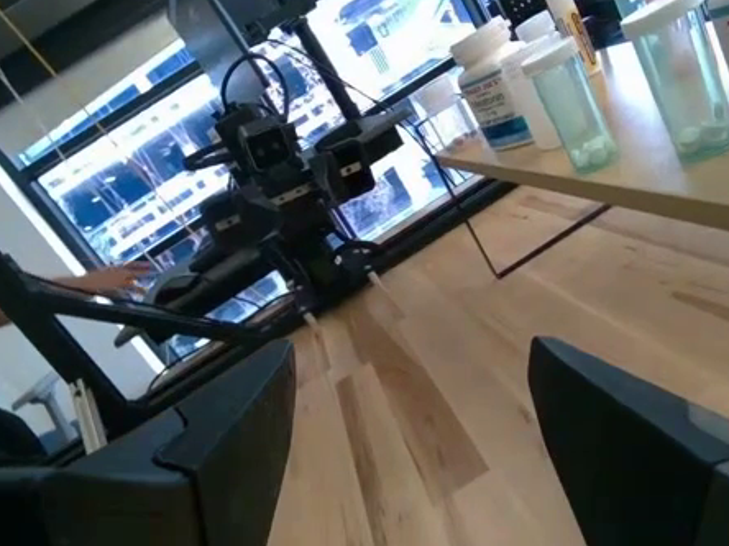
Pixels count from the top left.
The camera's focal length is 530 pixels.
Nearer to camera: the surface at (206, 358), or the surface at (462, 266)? The closer one is the surface at (462, 266).
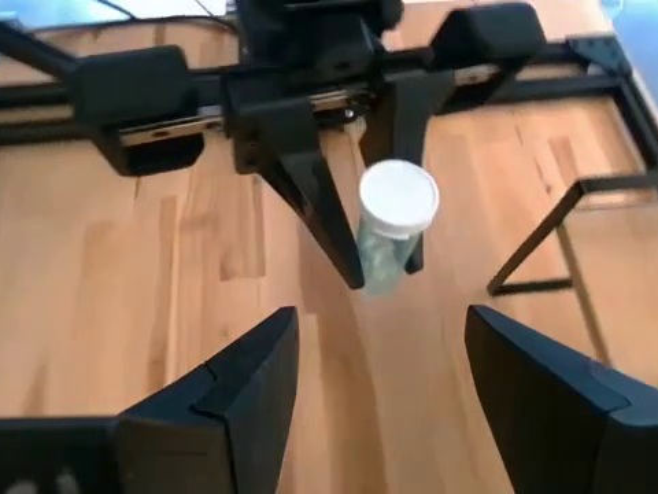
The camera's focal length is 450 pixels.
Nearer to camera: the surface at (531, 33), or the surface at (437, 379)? The closer one is the surface at (531, 33).
